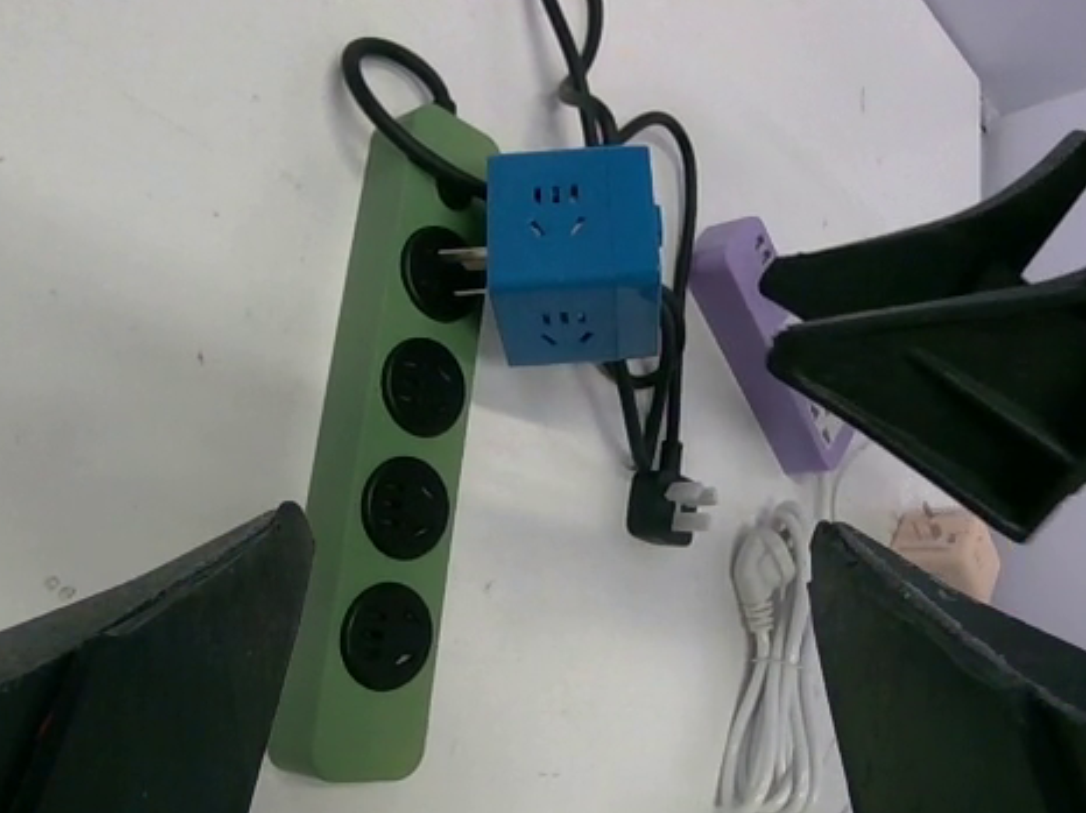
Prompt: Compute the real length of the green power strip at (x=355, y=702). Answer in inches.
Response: My estimate is 8.5 inches.

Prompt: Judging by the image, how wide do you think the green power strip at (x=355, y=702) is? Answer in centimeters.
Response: Approximately 5.1 centimeters.

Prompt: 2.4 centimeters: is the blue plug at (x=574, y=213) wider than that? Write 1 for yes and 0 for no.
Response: 1

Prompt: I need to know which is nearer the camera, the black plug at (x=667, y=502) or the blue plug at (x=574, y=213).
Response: the blue plug

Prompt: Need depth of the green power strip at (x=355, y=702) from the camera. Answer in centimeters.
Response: Around 30.2 centimeters.

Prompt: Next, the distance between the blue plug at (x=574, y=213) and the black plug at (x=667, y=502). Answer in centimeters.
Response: I get 18.2 centimeters.

